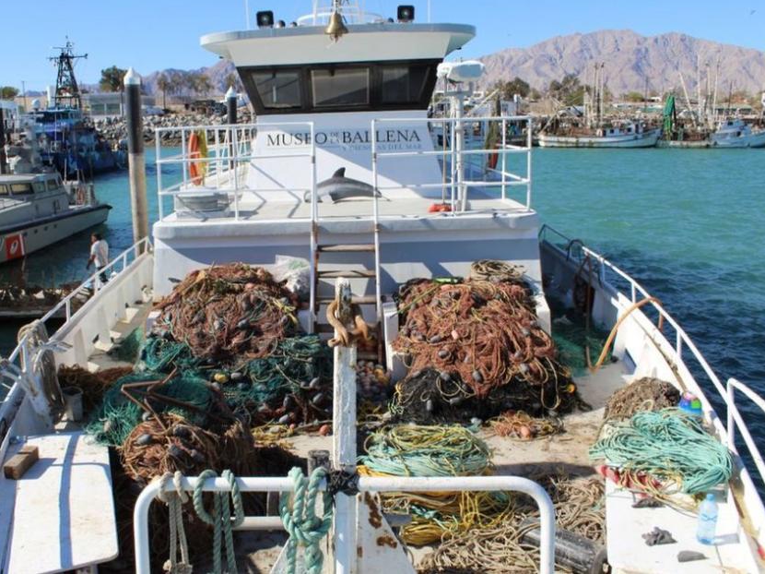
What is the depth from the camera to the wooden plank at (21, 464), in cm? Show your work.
Edge pixels: (36, 445), (5, 478)
Actual span across the view ~ 31.0 cm
Apparent span = sqrt((36 - 5)**2 + (478 - 445)**2) = 45 px
Focal length ~ 740 px
Depth = focal length * actual span / apparent span = 740 * 31.0 / 45 = 509.8 cm
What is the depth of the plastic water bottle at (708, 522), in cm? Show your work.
Edge pixels: (710, 492), (705, 545)
Actual span across the view ~ 34.1 cm
Apparent span = sqrt((710 - 705)**2 + (545 - 492)**2) = 53 px
Depth = focal length * actual span / apparent span = 740 * 34.1 / 53 = 476.1 cm
